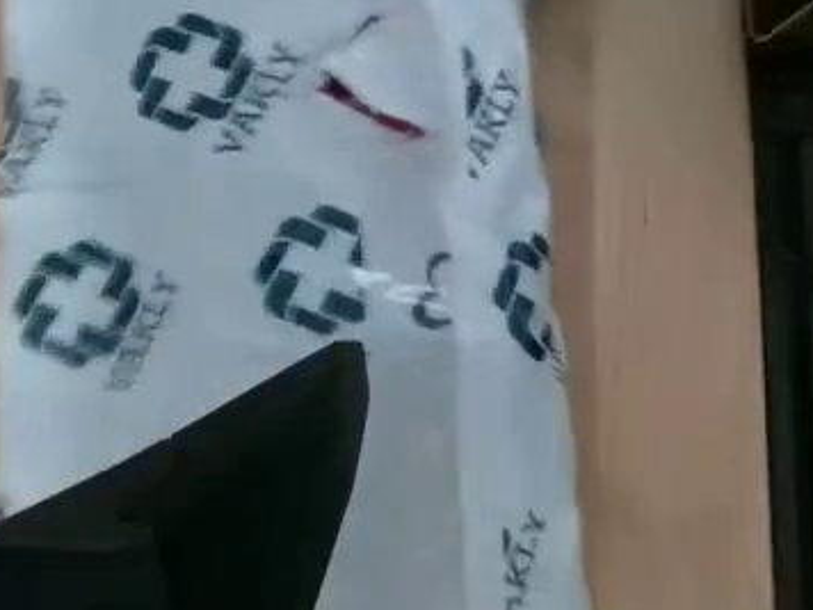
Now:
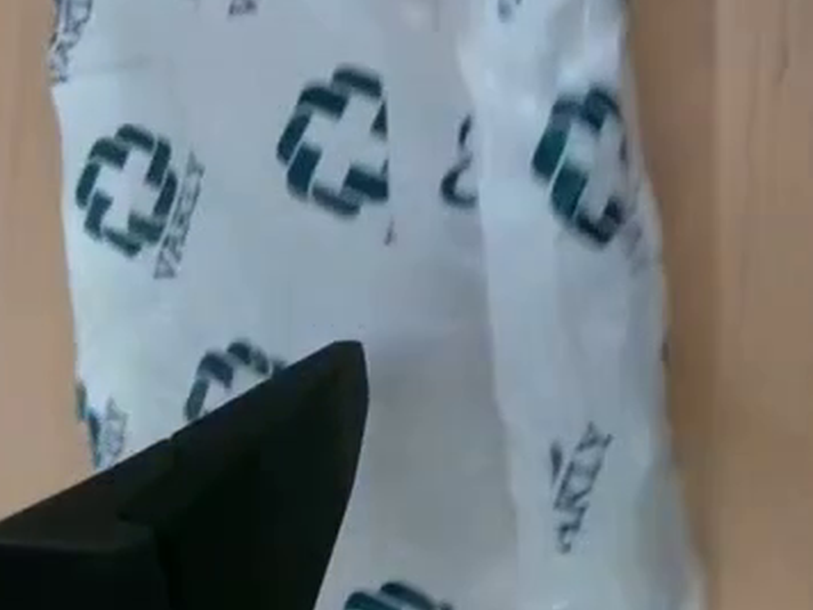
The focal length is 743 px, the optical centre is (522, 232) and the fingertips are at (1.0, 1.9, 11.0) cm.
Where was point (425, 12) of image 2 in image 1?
[406, 167]
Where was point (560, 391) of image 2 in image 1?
[510, 482]
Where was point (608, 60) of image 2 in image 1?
[542, 218]
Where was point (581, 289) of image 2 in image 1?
[528, 395]
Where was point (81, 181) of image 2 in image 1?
[22, 292]
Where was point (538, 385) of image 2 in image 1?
[493, 476]
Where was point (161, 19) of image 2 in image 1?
[137, 148]
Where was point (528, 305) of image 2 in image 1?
[491, 407]
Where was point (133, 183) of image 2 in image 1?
[86, 297]
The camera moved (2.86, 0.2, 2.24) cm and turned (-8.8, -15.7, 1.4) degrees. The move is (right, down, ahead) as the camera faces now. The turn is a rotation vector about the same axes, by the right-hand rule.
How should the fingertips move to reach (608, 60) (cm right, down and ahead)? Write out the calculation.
In image 1: (542, 218)
Lens distortion: small
With the camera's turn undone = (542, 218) rotated by (8.8, 15.7, -1.4) degrees = (753, 95)
Parallax in x = 753 - 608 = 145 px
Pixels from centre = 753 - 522 = 231 px
Depth = (focal length × move right - pixels from centre × move ahead) / parallax = (743 × 2.86 - 231 × 2.24) / 145 = (2124.98 - 517.44) / 145 = 1607.54 / 145 = 11.1 cm
Right of the camera = (x - centre x) × depth / focal length = (608 - 522) × 11.1 / 743 = 1.3 cm
Down from the camera = (y - centre y) × depth / focal length = (60 - 232) × 11.1 / 743 = -2.6 cm
From the fingertips = (right, down, depth) - fingertips = (1.3, -2.6, 11.1) - (1.0, 1.9, 11.0) = (0.3, -4.5, 0.1) cm
Between the fingers? no
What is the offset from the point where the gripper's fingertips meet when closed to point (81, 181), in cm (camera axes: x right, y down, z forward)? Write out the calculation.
In image 1: (22, 292)
Lens distortion: small
With the camera's turn undone = (22, 292) rotated by (8.8, 15.7, -1.4) degrees = (278, 185)
Parallax in x = 278 - 81 = 197 px
Pixels from centre = 278 - 522 = -244 px
Depth = (focal length × move right - pixels from centre × move ahead) / parallax = (743 × 2.86 - (-244) × 2.24) / 197 = (2124.98 - (-546.56)) / 197 = 2671.54 / 197 = 13.6 cm
Right of the camera = (x - centre x) × depth / focal length = (81 - 522) × 13.6 / 743 = -8.1 cm
Down from the camera = (y - centre y) × depth / focal length = (181 - 232) × 13.6 / 743 = -0.9 cm
From the fingertips = (right, down, depth) - fingertips = (-8.1, -0.9, 13.6) - (1.0, 1.9, 11.0) = (-9.1, -2.8, 2.6) cm
Between the fingers? no
